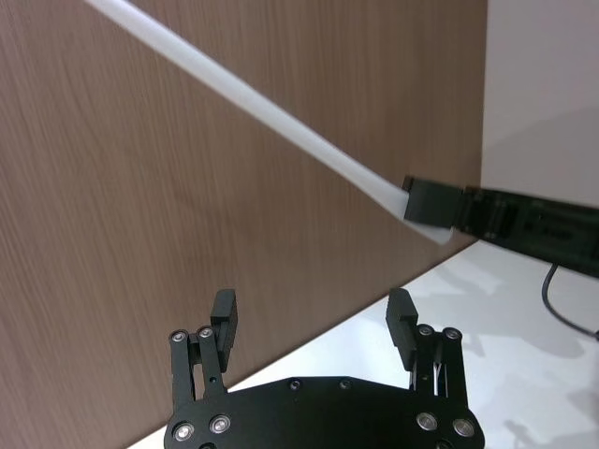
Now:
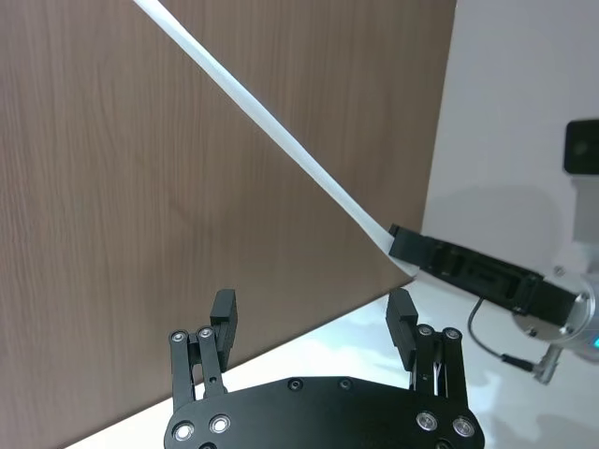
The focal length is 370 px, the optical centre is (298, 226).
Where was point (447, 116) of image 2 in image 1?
[496, 45]
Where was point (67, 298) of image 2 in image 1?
[83, 310]
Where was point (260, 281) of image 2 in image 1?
[295, 265]
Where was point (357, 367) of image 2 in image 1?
hidden
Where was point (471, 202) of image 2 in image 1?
[537, 142]
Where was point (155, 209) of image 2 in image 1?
[160, 203]
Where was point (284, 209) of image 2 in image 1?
[310, 182]
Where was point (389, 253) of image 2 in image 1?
[405, 217]
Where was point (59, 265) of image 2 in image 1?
[66, 276]
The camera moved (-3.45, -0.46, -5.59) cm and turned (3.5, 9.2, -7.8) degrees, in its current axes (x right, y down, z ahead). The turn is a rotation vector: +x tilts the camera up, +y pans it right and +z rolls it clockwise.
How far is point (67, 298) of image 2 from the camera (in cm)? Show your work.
Same point in image 1: (83, 310)
Lens distortion: small
With the camera's turn undone = (83, 310) rotated by (-3.5, -9.2, 7.8) degrees = (-22, 307)
Shift in x = -22 - 67 = -89 px
Pixels from centre = -22 - 298 = -320 px
Depth = (focal length * move right - pixels from centre * move ahead) / shift = (370 * (-3.45) - (-320) * (-5.59)) / (-89) = (-1276.5 - 1788.8) / (-89) = -3065.3 / (-89) = 34.4 cm
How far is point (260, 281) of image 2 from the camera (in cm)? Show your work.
Same point in image 1: (295, 265)
Lens distortion: small
With the camera's turn undone = (295, 265) rotated by (-3.5, -9.2, 7.8) degrees = (228, 284)
Shift in x = 228 - 260 = -32 px
Pixels from centre = 228 - 298 = -70 px
Depth = (focal length * move right - pixels from centre * move ahead) / shift = (370 * (-3.45) - (-70) * (-5.59)) / (-32) = (-1276.5 - 391.3) / (-32) = -1667.8 / (-32) = 52.1 cm
